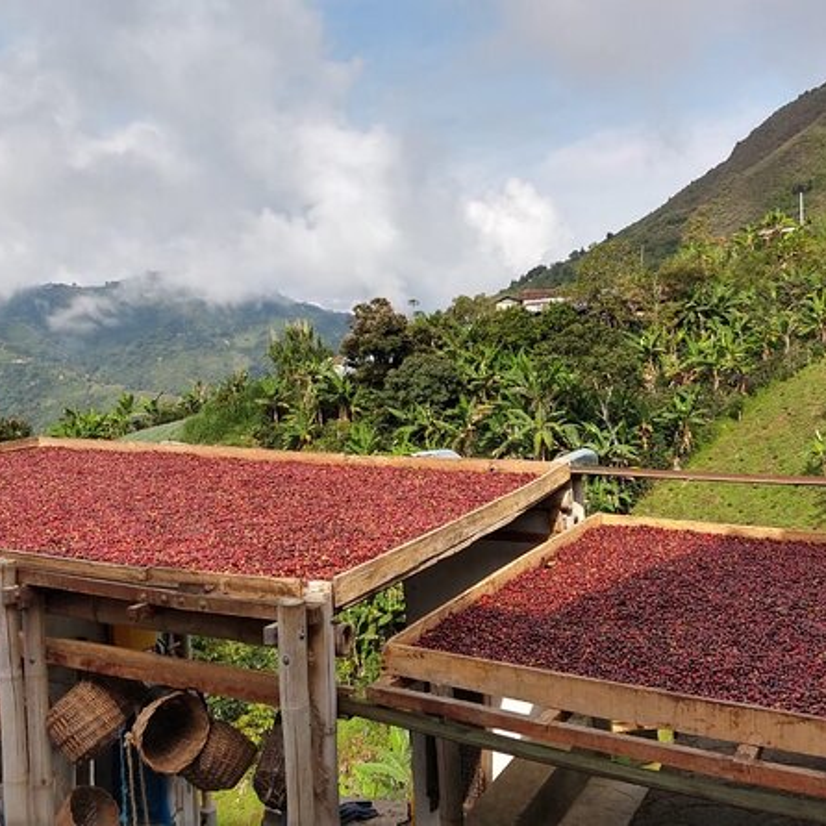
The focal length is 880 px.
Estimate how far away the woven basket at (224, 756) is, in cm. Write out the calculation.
Edges: (240, 729), (203, 791)
Actual size: about 28.2 cm
Apparent size = sqrt((240 - 203)^2 + (791 - 729)^2) = 72 px
Depth = focal length * actual size / apparent size = 880 * 28.2 / 72 = 344.7 cm
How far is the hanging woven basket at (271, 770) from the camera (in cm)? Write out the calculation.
Edges: (277, 716), (282, 812)
Actual size: about 34.2 cm
Apparent size = sqrt((282 - 277)^2 + (812 - 716)^2) = 96 px
Depth = focal length * actual size / apparent size = 880 * 34.2 / 96 = 313.5 cm
